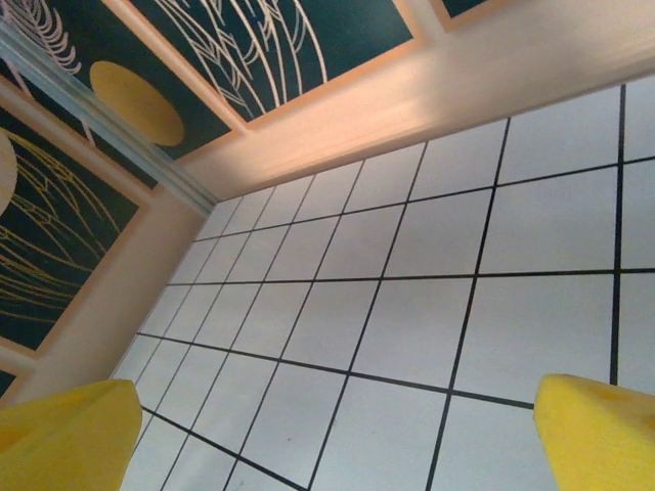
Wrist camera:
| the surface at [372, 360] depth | 359 mm |
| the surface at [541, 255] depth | 315 mm |
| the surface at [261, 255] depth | 598 mm |
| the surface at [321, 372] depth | 387 mm |
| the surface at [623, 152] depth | 321 mm |
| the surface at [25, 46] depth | 660 mm |
